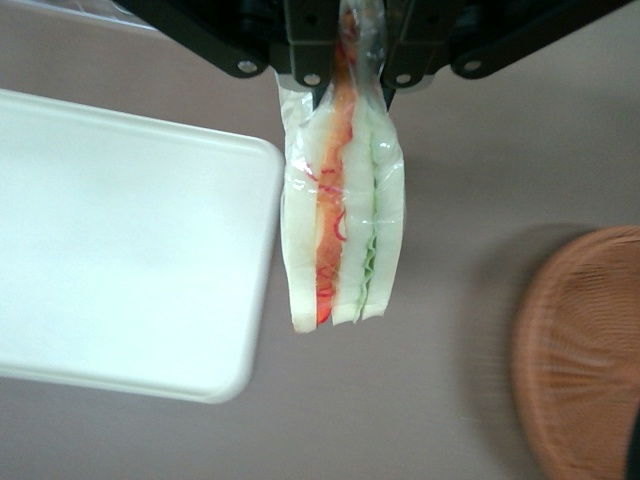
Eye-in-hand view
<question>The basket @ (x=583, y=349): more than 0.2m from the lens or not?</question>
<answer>Yes.</answer>
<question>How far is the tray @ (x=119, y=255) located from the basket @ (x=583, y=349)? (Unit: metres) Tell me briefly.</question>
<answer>Approximately 0.476m.</answer>
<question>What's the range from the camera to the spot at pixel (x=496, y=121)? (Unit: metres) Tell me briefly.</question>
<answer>Around 0.467m.</answer>
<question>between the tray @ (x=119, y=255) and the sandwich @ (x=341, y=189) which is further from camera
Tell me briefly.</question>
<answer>The tray is deeper.</answer>
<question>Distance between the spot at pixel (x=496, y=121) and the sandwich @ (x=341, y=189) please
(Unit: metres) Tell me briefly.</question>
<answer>0.406m or so.</answer>
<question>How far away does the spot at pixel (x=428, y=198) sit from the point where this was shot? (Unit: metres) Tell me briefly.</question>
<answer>Approximately 0.432m.</answer>
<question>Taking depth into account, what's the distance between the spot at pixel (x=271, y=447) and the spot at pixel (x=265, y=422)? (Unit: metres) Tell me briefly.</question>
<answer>approx 0.022m</answer>
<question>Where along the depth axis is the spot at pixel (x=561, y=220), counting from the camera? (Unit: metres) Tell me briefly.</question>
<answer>Its depth is about 0.445m.</answer>
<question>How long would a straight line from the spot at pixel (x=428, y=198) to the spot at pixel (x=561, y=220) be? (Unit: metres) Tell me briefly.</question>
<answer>Estimated: 0.160m.</answer>
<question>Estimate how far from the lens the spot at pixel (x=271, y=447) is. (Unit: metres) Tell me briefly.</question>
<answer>The spot at pixel (x=271, y=447) sits about 0.355m away.</answer>
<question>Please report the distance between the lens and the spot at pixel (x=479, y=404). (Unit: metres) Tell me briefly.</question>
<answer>Depth: 0.386m.</answer>
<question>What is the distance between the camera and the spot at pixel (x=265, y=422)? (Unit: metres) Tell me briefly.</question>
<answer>It's roughly 0.359m from the lens.</answer>
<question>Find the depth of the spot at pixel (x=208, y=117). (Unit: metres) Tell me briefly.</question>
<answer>It's roughly 0.422m from the lens.</answer>
